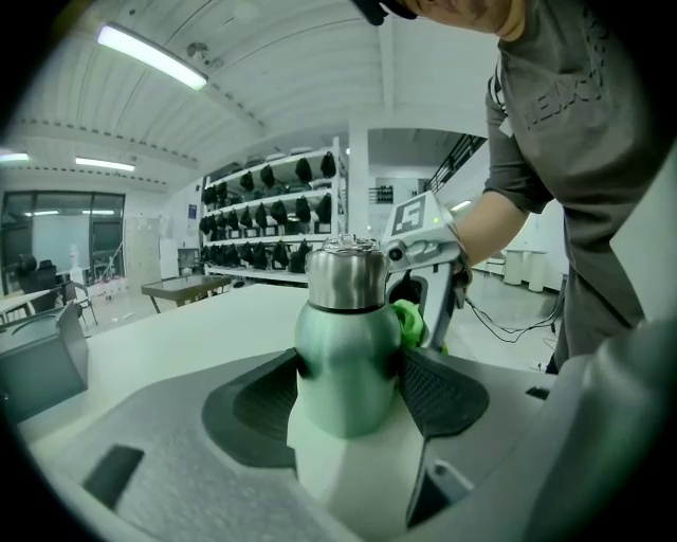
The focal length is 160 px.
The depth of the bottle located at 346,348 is 6.8 centimeters.
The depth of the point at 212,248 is 175.7 centimeters.
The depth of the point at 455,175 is 354.8 centimeters.
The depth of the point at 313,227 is 164.9 centimeters.
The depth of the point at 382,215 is 741.6 centimeters.
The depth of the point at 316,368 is 7.3 centimeters.
